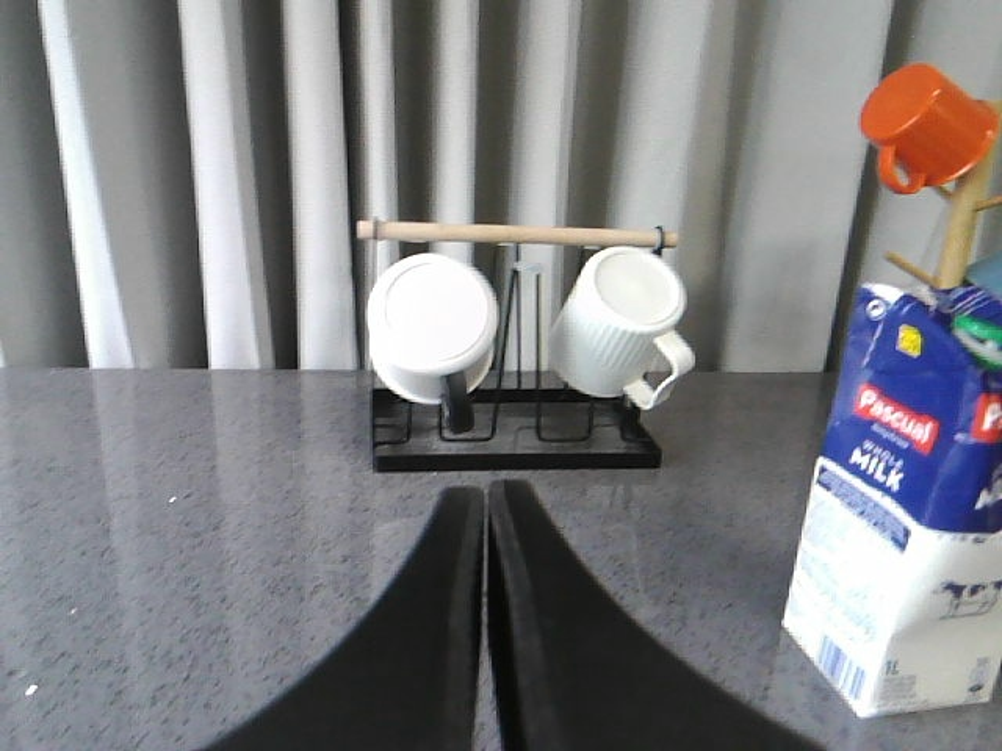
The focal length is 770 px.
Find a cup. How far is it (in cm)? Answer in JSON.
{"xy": [623, 305], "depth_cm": 52.6}
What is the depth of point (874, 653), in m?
0.361
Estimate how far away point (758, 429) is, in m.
0.681
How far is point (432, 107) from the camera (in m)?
0.685
